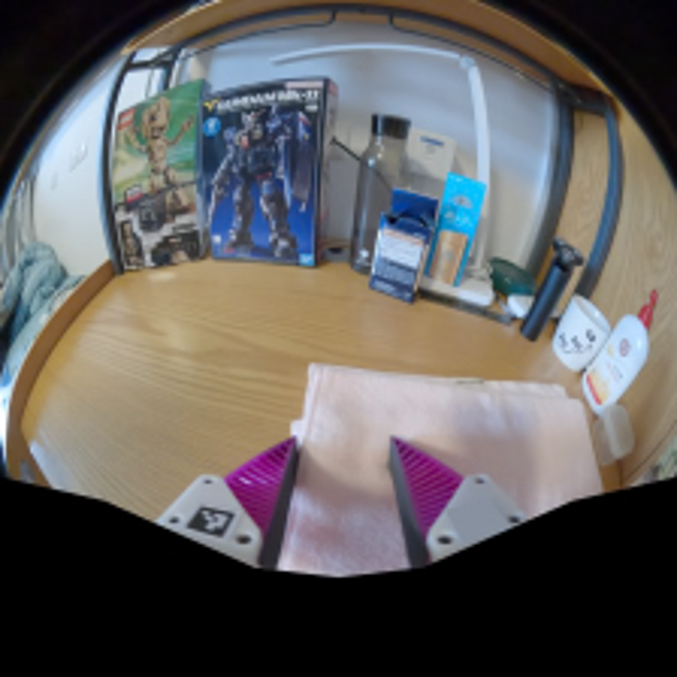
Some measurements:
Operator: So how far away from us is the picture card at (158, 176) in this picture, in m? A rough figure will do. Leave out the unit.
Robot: 0.30
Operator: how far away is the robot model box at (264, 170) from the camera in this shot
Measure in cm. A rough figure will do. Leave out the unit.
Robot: 30
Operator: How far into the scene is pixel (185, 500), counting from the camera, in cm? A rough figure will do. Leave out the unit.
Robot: 7
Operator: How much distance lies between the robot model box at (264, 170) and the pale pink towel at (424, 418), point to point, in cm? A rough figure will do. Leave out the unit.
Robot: 37
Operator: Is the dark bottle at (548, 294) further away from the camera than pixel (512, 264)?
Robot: No.
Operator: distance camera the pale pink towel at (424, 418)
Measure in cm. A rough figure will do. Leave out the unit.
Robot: 22
